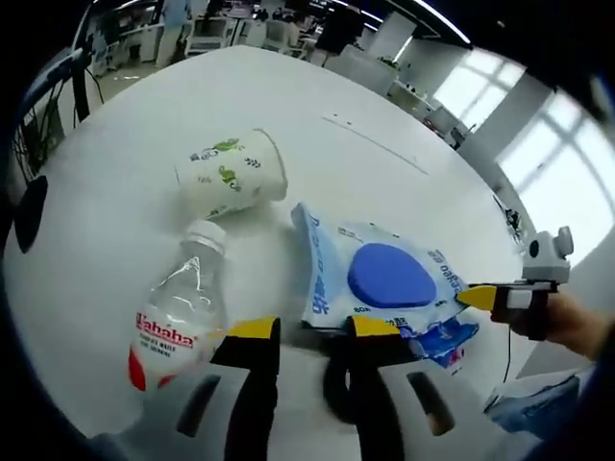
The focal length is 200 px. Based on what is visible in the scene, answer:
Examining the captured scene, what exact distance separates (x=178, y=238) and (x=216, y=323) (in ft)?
0.305

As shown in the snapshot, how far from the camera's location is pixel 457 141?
2128 mm

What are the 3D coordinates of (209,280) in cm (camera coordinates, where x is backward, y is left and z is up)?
(-10.9, 6.3, -3.2)

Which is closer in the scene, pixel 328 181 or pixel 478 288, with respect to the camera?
pixel 478 288

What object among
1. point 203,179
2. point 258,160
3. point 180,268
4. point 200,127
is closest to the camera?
point 180,268

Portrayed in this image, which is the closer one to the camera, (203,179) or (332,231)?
(203,179)

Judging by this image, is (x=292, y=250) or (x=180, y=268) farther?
(x=292, y=250)

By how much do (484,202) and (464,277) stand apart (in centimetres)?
67.0

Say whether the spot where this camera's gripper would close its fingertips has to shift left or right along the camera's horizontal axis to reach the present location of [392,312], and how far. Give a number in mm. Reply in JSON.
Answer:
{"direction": "right", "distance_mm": 69}

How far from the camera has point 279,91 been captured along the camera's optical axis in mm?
370

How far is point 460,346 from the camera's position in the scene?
18.9 centimetres

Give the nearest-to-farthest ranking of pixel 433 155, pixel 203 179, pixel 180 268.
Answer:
pixel 180 268, pixel 203 179, pixel 433 155

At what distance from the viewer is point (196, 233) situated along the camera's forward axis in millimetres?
113

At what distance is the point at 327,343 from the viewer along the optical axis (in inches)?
5.84

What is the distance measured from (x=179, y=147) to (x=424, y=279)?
0.320 meters

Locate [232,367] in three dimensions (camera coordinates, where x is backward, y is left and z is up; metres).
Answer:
(-0.061, 0.032, -0.055)

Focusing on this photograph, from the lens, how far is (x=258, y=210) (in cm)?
19.2

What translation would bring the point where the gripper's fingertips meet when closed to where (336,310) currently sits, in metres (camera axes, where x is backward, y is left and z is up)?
(-0.003, -0.018, -0.005)

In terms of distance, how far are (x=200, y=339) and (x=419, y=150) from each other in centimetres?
64.8

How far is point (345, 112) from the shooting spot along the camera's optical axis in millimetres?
429

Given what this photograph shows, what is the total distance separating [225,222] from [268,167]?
0.065 meters

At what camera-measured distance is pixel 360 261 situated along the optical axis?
0.552 ft

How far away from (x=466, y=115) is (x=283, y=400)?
12.862 feet

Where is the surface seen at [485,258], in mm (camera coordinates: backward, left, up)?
(-374, -439, -79)

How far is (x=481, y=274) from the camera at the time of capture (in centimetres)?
32.5

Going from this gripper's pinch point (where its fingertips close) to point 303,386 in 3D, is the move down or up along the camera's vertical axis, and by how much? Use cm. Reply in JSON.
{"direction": "down", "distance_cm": 7.2}

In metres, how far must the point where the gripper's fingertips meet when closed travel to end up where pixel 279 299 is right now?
0.040
